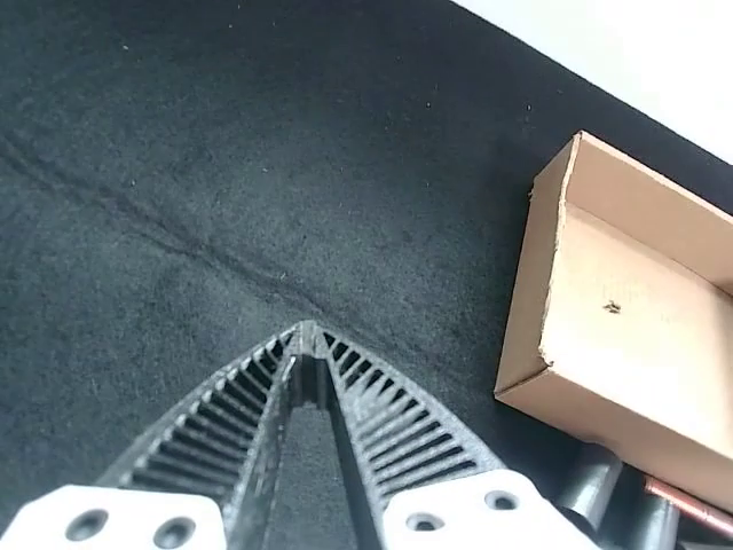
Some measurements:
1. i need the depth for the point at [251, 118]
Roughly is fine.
26 cm
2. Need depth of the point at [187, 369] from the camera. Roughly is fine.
18 cm
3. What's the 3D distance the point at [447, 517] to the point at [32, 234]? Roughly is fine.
18 cm
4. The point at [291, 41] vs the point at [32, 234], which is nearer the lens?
the point at [32, 234]
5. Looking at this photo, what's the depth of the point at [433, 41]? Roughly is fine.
35 cm
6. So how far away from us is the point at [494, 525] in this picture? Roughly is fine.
7 cm
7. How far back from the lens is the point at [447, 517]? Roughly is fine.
7 cm
